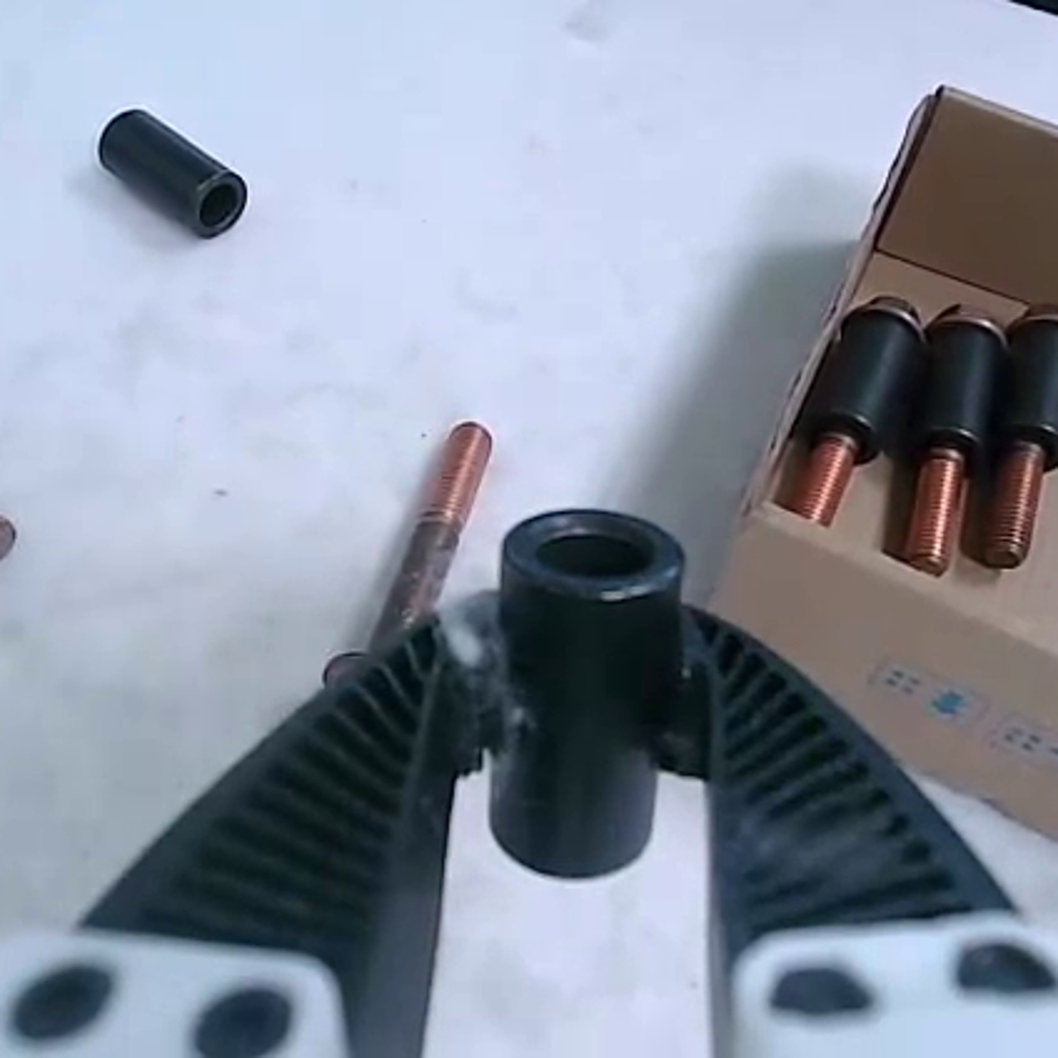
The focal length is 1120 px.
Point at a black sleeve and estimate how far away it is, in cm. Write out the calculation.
Position in the image: (590, 722)
Edge pixels: (568, 878), (601, 510)
Apparent size = sqrt((601 - 568)**2 + (878 - 510)**2) = 369 px
Real size ~ 4.2 cm
Depth = focal length * real size / apparent size = 1120 * 4.2 / 369 = 12.7 cm
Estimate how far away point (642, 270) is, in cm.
27.7
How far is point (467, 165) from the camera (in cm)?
29.3
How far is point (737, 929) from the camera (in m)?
0.09
